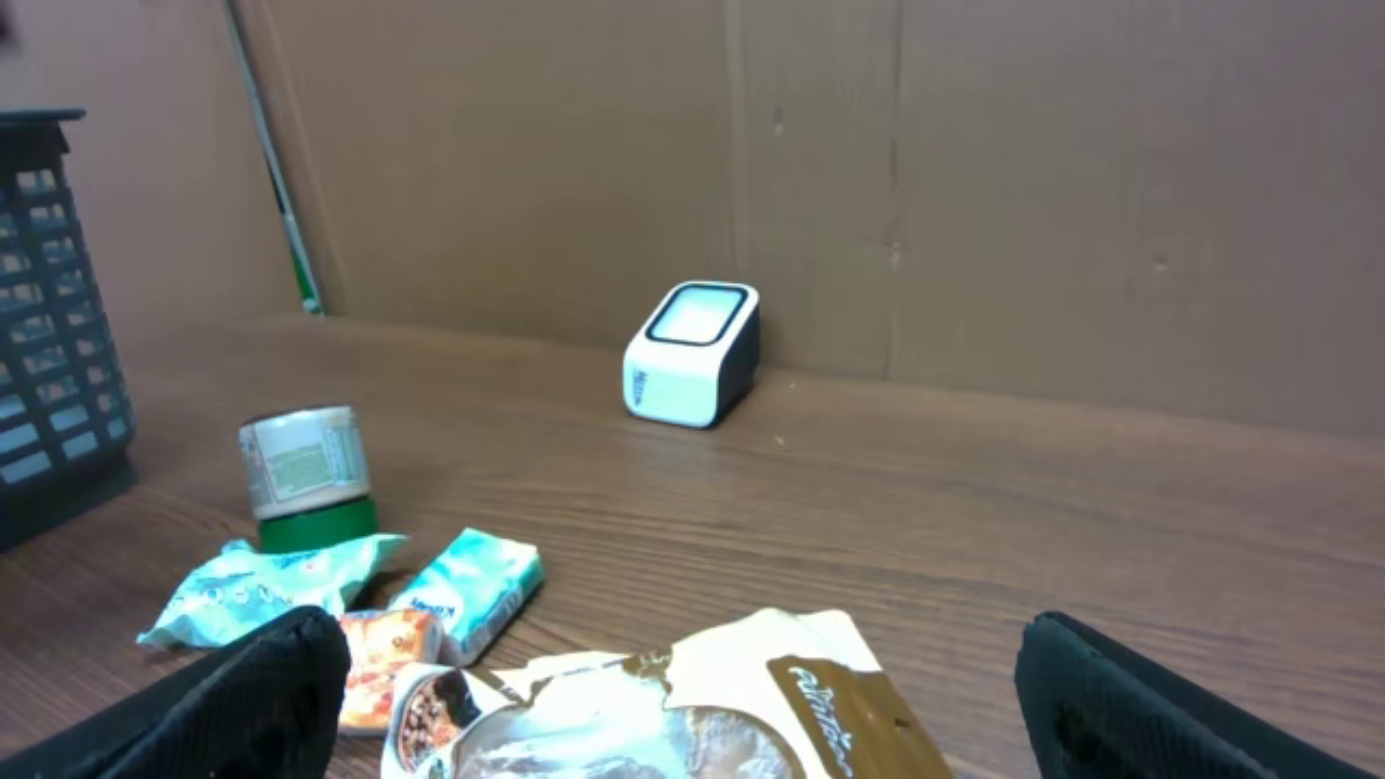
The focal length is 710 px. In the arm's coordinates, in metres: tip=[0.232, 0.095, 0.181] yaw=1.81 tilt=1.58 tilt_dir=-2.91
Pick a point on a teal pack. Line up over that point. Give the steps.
Teal pack: pixel (247, 585)
Going straight down, the gripper lands: below the picture
Gap right in the picture ~ -0.253 m
Gap up in the picture ~ 0.230 m
Picture right, in the arm's axes = (cos(yaw), sin(yaw)) = (cos(1.81), sin(1.81)) = (-0.237, 0.972)
Picture up, in the arm's axes = (-sin(yaw), cos(yaw)) = (-0.972, -0.237)
Move = gap right * picture right + gap up * picture up = -0.253 * (-0.237, 0.972) + 0.230 * (-0.972, -0.237) = (-0.164, -0.300) m
New position = tip + move = (0.232, 0.095) + (-0.164, -0.300) = (0.068, -0.205) m
Distance to move = sqrt((-0.164)**2 + (-0.300)**2) = 0.342 m
Lined up before the move (within 0.02 m)? 0.342 >= 0.02, so no
